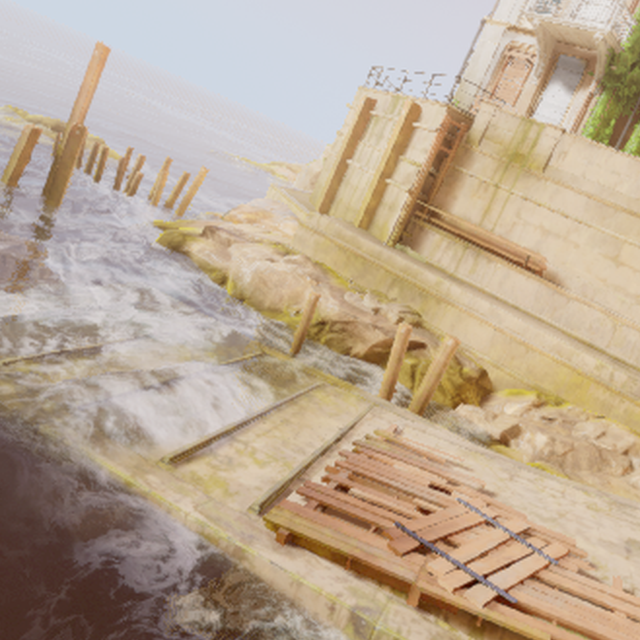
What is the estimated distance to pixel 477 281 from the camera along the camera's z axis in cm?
1958

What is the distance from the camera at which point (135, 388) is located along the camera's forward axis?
37.2 feet

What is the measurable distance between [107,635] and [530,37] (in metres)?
24.4

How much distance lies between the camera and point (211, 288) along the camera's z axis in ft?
64.0

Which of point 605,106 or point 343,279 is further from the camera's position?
point 605,106

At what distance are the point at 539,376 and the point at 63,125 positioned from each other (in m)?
27.5

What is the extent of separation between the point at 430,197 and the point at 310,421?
10.7 meters

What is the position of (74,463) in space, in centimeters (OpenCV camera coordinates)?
(-325, 190, 920)

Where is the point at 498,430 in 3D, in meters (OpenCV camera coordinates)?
(4.65, 2.78, 15.77)

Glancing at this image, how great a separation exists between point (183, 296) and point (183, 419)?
29.3 feet

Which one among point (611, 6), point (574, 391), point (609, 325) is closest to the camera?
point (574, 391)

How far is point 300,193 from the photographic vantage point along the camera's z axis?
30.0 m

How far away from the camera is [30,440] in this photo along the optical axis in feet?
30.9

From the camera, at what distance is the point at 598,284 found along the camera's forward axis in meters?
17.8

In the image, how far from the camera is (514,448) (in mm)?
15228

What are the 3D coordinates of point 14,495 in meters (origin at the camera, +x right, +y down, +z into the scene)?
(-3.89, 2.22, 8.96)

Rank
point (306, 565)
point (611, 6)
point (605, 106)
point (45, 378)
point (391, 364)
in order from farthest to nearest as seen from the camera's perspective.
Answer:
point (605, 106), point (611, 6), point (391, 364), point (45, 378), point (306, 565)

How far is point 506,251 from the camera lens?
19155 millimetres

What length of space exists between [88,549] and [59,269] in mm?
11340

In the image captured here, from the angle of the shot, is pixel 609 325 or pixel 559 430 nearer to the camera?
pixel 559 430

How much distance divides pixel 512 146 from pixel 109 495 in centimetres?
1571

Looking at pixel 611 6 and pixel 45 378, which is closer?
pixel 45 378

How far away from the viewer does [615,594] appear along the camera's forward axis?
28.2 feet
